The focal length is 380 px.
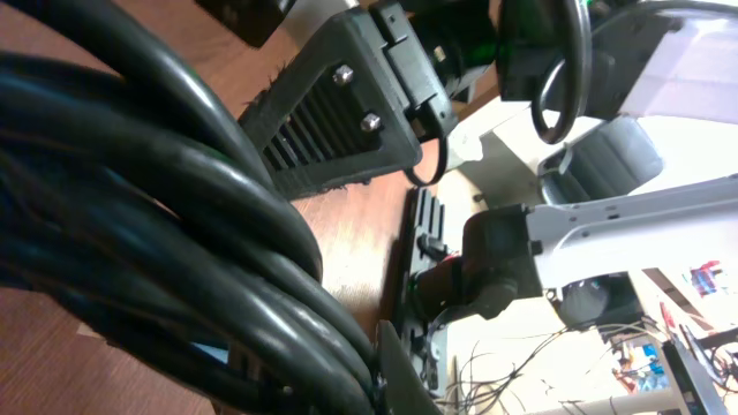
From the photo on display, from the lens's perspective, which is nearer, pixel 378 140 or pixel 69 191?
pixel 69 191

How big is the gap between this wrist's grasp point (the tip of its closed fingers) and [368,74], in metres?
0.10

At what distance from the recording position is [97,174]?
6.5 centimetres

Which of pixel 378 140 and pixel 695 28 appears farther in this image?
pixel 695 28

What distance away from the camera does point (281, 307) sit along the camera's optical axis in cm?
7.2

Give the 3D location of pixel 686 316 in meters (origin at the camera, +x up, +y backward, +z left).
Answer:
(-0.384, -1.313, -1.123)

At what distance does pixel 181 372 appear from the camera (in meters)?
0.08

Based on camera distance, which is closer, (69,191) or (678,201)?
(69,191)

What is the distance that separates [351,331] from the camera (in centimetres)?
8.2

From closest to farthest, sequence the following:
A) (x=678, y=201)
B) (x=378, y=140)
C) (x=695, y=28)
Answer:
1. (x=378, y=140)
2. (x=695, y=28)
3. (x=678, y=201)

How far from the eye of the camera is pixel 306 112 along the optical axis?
0.14 m

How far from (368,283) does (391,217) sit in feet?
0.39

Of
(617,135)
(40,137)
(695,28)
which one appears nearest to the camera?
(40,137)

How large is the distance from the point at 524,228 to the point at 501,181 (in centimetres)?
251.5

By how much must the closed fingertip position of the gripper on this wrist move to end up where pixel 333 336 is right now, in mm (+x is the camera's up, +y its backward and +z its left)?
(7, 18, 6)

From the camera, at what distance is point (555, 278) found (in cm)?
32.6

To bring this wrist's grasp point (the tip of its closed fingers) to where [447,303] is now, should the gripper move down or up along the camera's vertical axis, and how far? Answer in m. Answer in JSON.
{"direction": "down", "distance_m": 0.065}

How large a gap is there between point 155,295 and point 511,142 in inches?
111.46

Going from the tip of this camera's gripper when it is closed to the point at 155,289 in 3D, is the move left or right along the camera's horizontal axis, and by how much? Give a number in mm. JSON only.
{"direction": "left", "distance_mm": 39}

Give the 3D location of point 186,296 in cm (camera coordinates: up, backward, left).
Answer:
(-1.5, -6.4, 3.2)

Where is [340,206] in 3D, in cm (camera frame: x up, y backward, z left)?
(0.2, -45.4, 3.5)

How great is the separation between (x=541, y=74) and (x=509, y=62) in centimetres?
1.9

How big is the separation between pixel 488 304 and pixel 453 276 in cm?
4.8

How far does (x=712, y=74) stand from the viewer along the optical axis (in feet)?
0.68

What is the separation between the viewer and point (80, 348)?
229 mm

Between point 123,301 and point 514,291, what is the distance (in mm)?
322

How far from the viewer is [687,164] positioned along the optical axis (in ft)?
7.66
